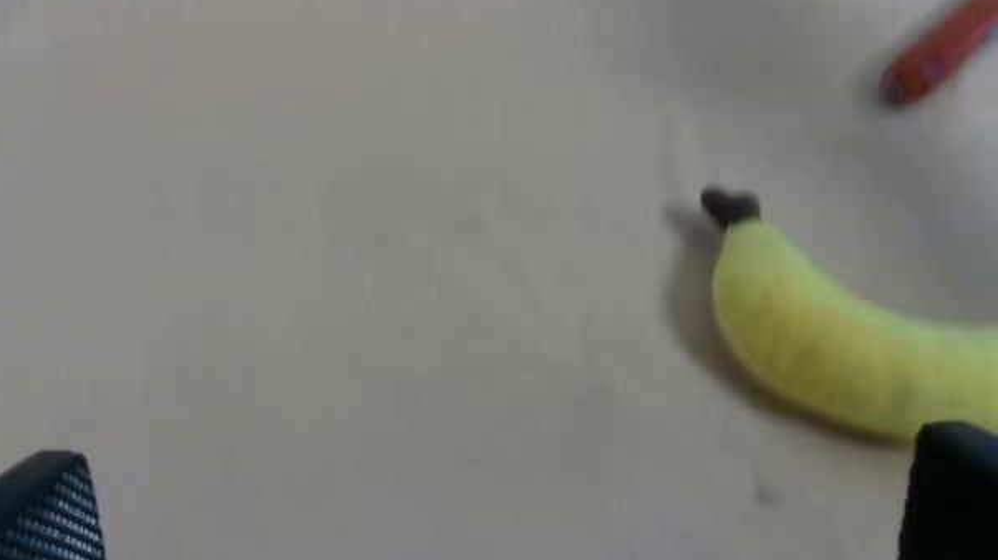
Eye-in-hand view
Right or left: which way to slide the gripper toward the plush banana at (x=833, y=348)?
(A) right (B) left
A
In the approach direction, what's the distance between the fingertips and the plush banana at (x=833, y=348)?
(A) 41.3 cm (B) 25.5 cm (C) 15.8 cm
B
